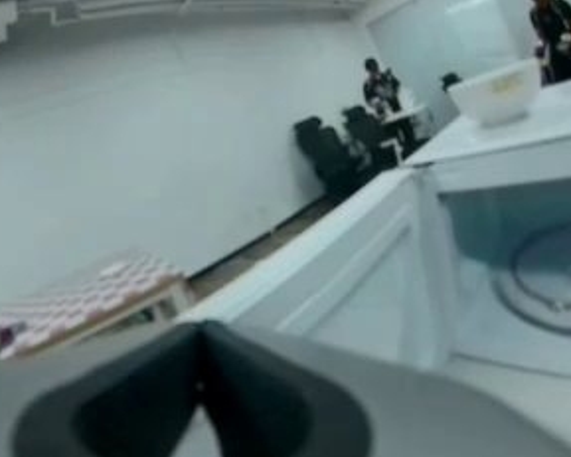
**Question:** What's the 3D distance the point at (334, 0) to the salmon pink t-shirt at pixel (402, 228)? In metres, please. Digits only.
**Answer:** can't see any salmon pink t-shirt

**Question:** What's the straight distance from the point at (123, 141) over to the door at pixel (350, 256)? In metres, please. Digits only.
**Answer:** 2.82

